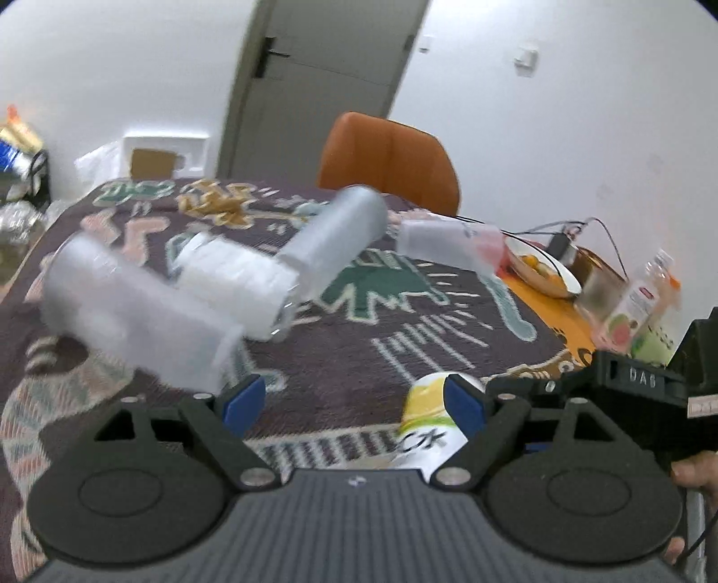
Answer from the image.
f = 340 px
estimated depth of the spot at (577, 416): 7.8 centimetres
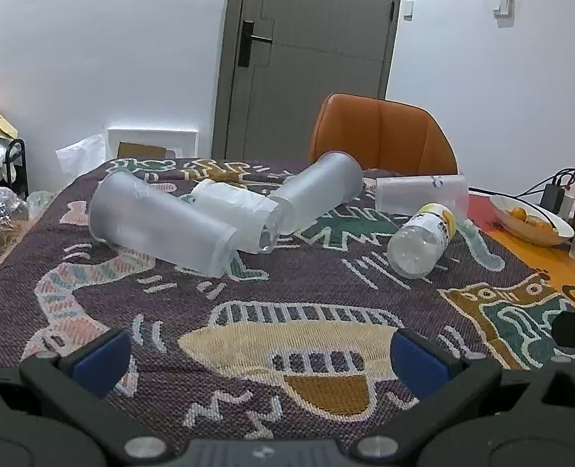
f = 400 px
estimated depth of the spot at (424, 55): 164.4 centimetres
